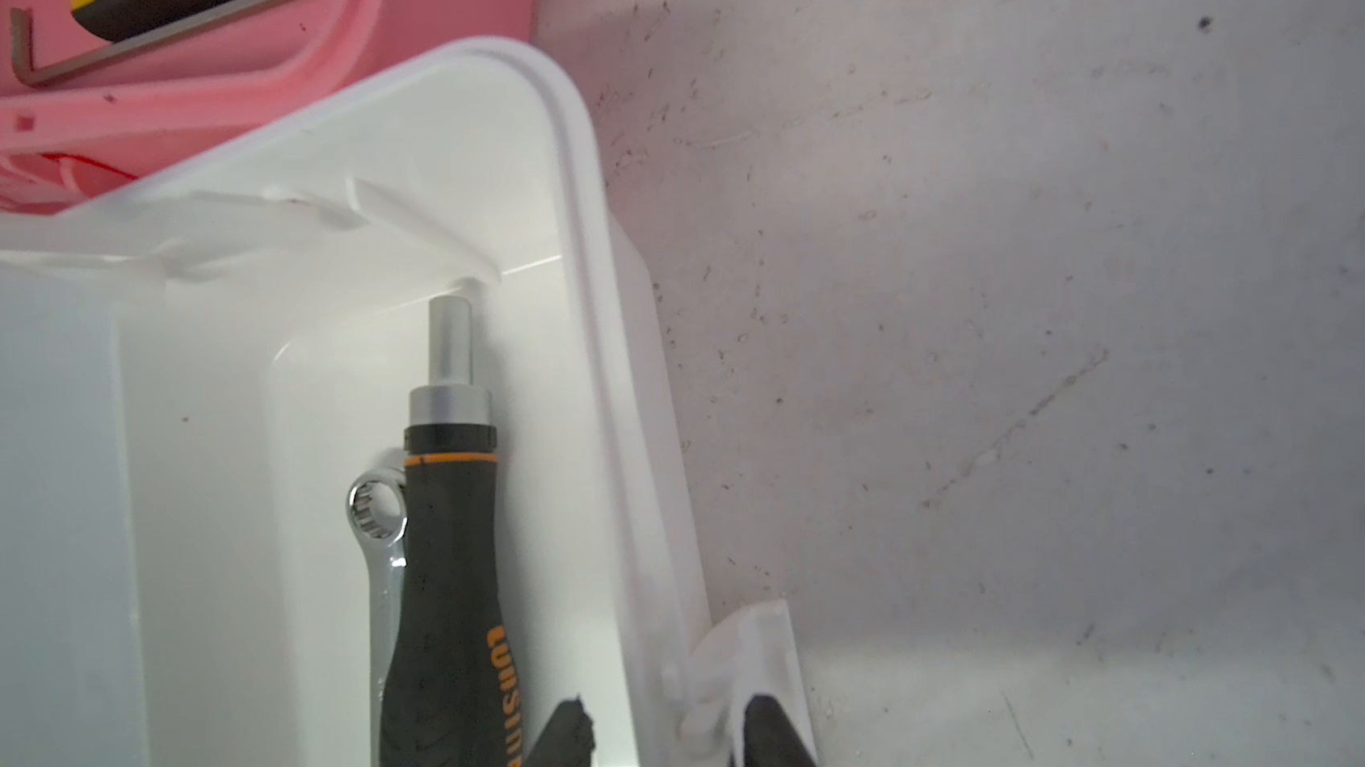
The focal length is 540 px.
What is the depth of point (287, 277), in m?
0.157
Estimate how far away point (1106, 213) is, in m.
0.137
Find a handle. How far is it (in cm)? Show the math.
Position in the image: (452, 737)
Edges: (388, 675), (516, 675)
Apparent size = 516 - 388 = 128 px
Physical size ≈ 3.2 cm
Distance = focal length × physical size / apparent size = 540 × 3.2 / 128 = 13.5 cm
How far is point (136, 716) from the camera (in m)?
0.148
